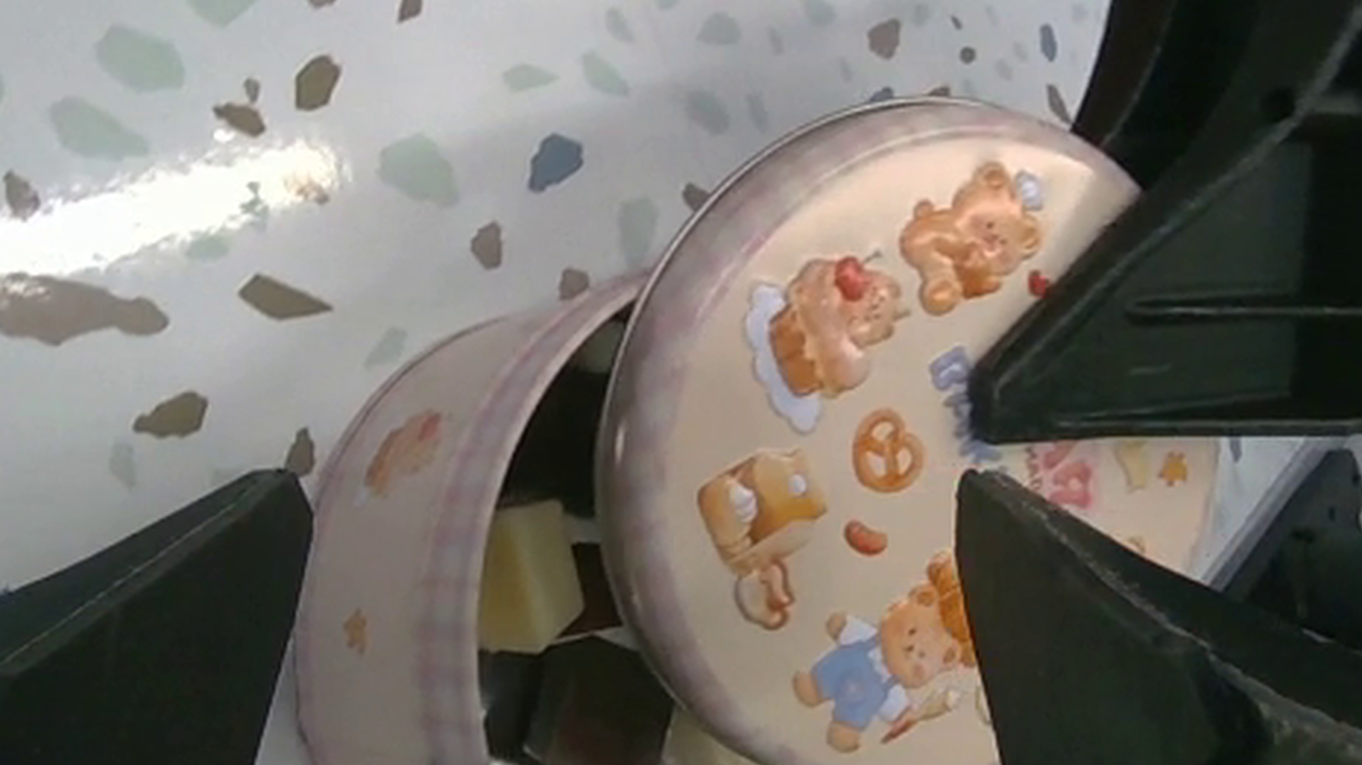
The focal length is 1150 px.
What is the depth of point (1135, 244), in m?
0.210
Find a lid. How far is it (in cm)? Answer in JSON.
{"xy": [783, 458], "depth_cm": 19.9}
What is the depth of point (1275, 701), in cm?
7.5
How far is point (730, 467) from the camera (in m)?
0.195
